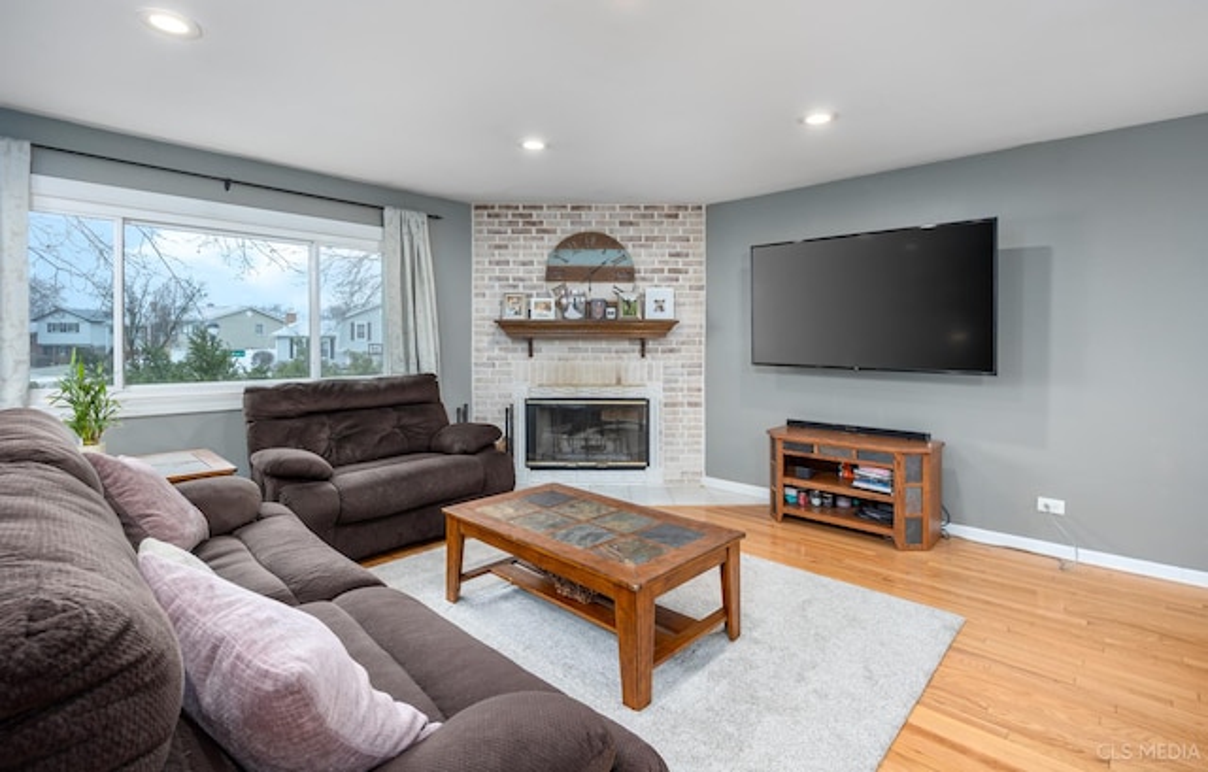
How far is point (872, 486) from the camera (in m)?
3.677
